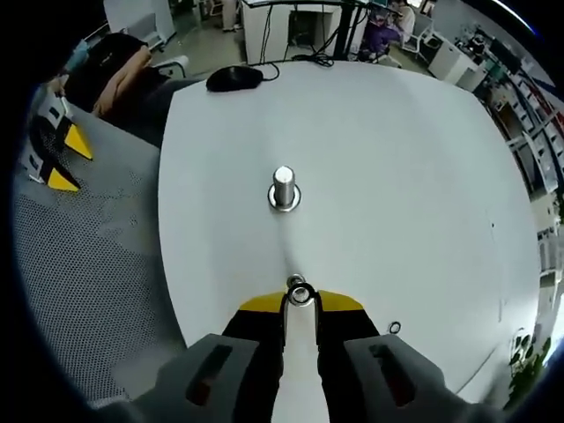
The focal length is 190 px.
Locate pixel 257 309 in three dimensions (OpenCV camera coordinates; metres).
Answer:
(-0.018, 0.048, 0.081)

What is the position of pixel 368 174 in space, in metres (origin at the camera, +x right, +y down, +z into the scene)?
(0.103, -0.052, 0.238)

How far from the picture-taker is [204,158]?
235mm

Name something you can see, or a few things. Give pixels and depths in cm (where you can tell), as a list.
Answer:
- white table (396, 194): 23.1 cm
- washer (300, 294)

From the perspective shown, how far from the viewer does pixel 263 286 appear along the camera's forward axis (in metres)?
0.189

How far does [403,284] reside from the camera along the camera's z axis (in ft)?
0.641

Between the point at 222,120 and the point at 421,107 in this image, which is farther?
the point at 421,107

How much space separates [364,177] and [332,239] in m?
0.096

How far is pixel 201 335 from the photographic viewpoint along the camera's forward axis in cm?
16.6

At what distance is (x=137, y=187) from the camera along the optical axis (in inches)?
8.05

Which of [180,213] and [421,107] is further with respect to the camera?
[421,107]

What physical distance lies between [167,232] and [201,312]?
0.109 meters

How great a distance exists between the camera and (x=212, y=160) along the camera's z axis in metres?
0.233

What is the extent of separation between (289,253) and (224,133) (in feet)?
0.647

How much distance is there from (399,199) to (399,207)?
0.039ft

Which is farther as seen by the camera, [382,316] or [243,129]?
[243,129]

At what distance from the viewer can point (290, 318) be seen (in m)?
0.180

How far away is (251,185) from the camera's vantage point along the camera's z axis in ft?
0.735
